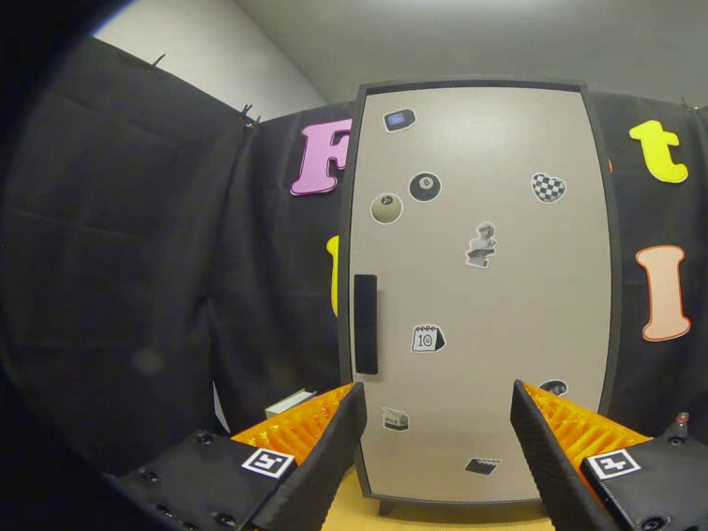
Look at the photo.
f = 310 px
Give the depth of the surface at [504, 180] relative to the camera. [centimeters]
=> 35.6 centimeters
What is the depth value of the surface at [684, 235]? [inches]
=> 19.1 inches
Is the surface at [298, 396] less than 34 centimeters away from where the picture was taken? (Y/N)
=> N
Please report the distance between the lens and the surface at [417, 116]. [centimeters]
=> 41.6 centimeters
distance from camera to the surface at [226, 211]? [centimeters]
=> 110.3 centimeters
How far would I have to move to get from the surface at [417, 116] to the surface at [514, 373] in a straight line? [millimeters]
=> 449 millimeters
